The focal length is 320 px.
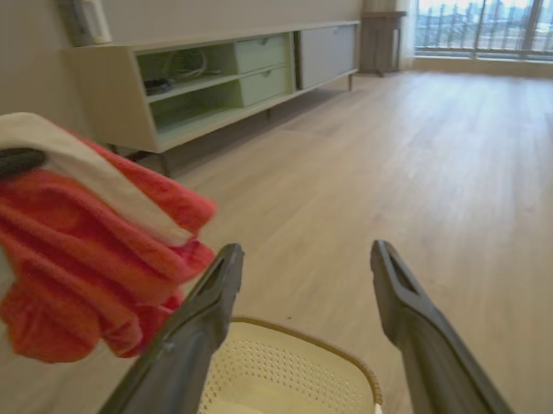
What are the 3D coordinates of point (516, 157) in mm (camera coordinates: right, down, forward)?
(1078, -224, 1355)

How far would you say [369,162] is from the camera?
1.421m

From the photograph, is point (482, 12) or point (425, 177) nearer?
point (425, 177)

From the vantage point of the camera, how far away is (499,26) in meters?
3.115

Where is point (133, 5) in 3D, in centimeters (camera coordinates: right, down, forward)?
(-62.4, -88.3, 142.9)

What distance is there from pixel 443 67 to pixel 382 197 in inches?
116.14

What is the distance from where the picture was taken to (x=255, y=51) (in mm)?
1583

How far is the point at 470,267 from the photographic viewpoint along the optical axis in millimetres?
805

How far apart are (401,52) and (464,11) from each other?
0.832 meters

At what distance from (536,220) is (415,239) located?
0.414 meters

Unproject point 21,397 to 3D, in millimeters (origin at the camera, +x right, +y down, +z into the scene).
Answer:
(-491, 369, 653)

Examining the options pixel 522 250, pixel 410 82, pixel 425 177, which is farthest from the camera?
pixel 410 82

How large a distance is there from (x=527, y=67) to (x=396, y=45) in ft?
4.181

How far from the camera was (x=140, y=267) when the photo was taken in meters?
0.220

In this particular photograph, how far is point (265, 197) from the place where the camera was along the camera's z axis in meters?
1.231

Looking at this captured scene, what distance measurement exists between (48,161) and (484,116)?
7.384 ft

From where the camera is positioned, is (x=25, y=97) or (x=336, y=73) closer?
(x=25, y=97)

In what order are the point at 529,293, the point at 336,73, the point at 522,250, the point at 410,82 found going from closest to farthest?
the point at 529,293
the point at 522,250
the point at 336,73
the point at 410,82

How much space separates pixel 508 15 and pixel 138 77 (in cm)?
376.7

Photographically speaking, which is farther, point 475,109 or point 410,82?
point 410,82

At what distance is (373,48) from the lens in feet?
10.594

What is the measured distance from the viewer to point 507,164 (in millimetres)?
1294

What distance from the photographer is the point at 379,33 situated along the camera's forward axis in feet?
10.291
